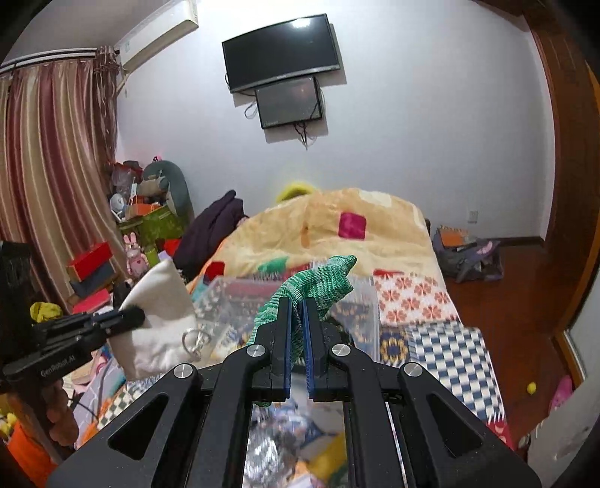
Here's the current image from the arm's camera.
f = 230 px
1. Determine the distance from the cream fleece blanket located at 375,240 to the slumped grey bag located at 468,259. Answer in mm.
around 840 mm
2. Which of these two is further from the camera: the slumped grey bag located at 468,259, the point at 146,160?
the point at 146,160
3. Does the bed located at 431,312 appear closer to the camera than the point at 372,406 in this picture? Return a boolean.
false
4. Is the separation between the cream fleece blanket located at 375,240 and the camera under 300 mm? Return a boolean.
false
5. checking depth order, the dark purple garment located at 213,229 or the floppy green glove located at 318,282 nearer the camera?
the floppy green glove
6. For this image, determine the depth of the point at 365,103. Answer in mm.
around 1169 mm
